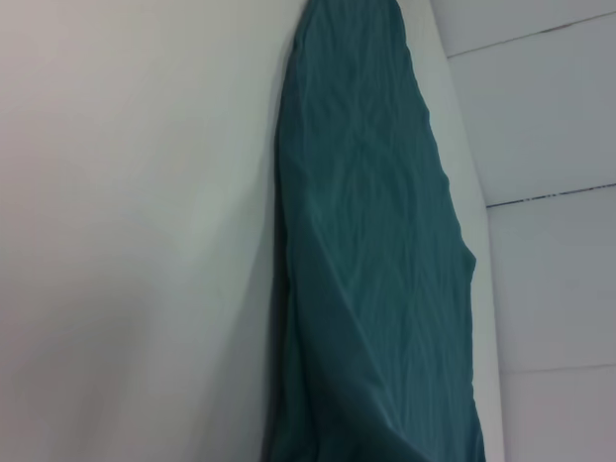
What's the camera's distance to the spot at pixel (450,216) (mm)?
about 785 millimeters
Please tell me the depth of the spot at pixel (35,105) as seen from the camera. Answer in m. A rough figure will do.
about 0.16 meters
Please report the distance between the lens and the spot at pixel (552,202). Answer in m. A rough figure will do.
about 1.21 meters
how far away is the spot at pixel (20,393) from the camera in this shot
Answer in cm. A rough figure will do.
about 14 centimeters
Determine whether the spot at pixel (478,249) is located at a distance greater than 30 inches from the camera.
yes
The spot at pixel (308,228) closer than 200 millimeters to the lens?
no
